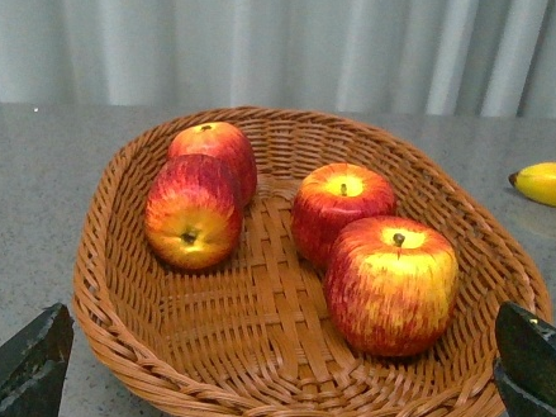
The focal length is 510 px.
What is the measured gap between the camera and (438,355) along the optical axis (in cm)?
27.5

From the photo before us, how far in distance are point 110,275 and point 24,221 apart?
19.1 cm

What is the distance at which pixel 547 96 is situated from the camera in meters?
0.703

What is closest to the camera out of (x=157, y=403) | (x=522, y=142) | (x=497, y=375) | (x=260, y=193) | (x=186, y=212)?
(x=497, y=375)

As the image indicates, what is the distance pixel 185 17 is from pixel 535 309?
54.8cm

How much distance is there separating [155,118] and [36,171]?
19.1 centimetres

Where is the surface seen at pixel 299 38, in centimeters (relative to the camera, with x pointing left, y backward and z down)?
(-2.7, -66.1, -22.1)

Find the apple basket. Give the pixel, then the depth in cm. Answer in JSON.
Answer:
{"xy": [207, 393], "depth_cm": 18.6}

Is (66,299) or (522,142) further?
(522,142)

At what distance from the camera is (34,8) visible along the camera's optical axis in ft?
1.984

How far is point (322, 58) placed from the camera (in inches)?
26.36

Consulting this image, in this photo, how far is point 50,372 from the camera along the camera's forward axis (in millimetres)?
85

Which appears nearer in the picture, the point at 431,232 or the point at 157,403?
the point at 157,403

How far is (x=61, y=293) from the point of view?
1.062 feet

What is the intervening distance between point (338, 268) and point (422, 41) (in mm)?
487

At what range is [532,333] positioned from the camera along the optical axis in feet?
0.299

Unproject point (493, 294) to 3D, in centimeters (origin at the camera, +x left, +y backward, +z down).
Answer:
(-11.1, -27.4, 4.5)

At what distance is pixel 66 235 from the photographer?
38.4cm
